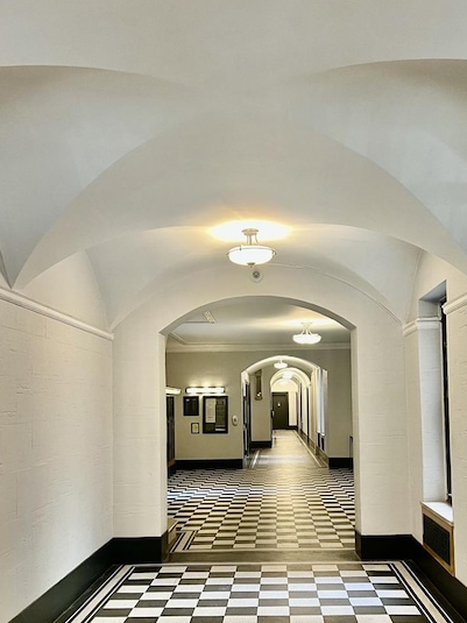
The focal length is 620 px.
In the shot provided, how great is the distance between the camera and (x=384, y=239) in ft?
20.8

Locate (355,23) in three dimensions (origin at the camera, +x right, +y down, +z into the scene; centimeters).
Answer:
(49, -113, 256)

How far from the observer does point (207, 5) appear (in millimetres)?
2497

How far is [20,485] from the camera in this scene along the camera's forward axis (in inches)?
176

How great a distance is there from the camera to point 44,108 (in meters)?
3.41

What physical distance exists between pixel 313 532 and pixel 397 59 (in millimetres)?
6999

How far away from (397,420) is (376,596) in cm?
214

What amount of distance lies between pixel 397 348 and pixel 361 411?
2.82ft

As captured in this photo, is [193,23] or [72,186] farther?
[72,186]

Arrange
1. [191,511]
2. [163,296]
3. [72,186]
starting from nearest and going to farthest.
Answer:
1. [72,186]
2. [163,296]
3. [191,511]

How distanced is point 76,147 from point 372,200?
2.02 metres

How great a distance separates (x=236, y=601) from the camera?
5440 mm

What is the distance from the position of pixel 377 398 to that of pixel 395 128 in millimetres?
4073

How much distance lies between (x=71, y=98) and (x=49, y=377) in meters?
2.63

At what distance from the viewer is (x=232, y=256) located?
579cm

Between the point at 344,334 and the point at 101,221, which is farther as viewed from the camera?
the point at 344,334

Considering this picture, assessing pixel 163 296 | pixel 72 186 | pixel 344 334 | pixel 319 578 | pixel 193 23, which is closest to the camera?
pixel 193 23

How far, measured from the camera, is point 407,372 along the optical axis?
22.9 ft

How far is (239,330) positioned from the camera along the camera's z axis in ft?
47.8

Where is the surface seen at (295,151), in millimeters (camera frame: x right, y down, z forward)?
(381, -964, 3877)

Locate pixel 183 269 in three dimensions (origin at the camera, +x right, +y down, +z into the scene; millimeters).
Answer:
(-569, -465, 7179)

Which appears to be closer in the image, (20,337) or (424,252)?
(20,337)

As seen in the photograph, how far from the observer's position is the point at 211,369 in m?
17.3
